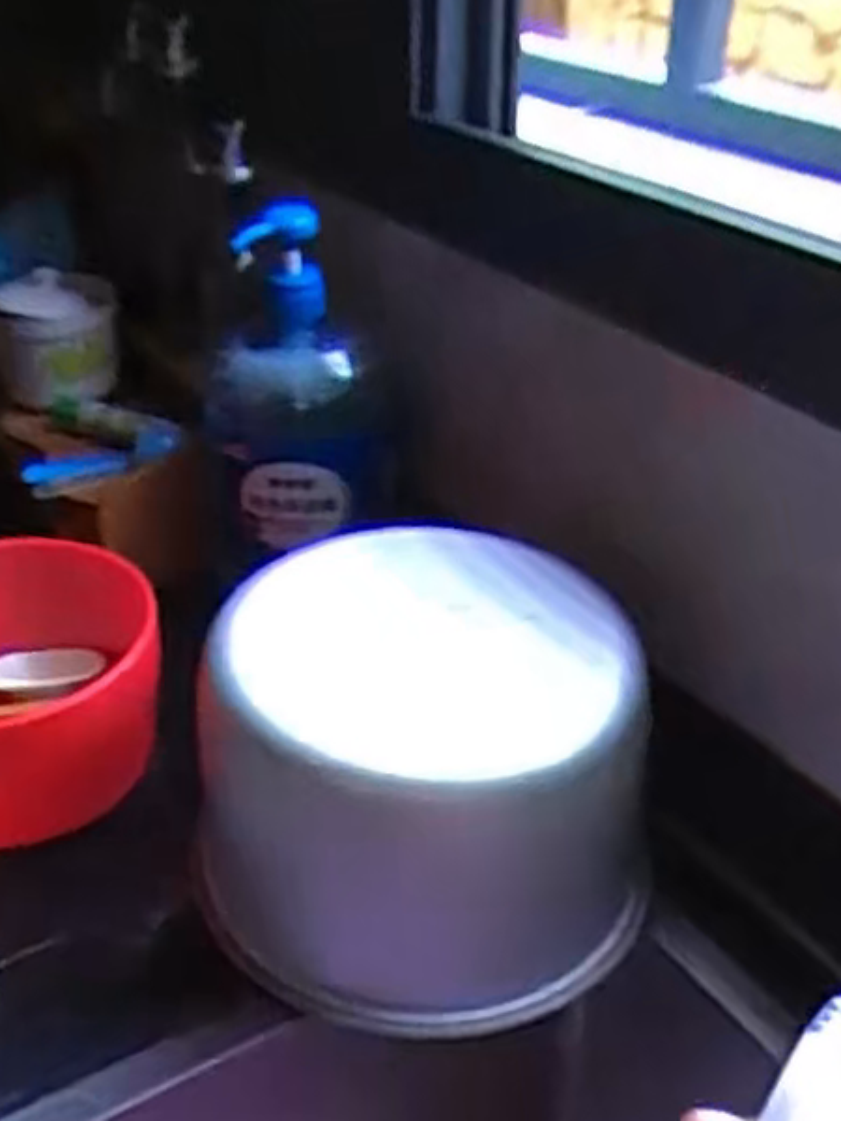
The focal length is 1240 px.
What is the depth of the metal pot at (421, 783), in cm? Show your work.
Edge pixels: (421, 526), (421, 1038)
True size ≈ 25.2 cm
Apparent size = 1038 − 526 = 512 px
Distance = focal length × true size / apparent size = 1240 × 25.2 / 512 = 61.0 cm
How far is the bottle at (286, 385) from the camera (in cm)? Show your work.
Edge pixels: (261, 205), (324, 538)
True size ≈ 20.9 cm
Apparent size = √((324 − 261)² + (538 − 205)²) = 339 px
Distance = focal length × true size / apparent size = 1240 × 20.9 / 339 = 76.4 cm
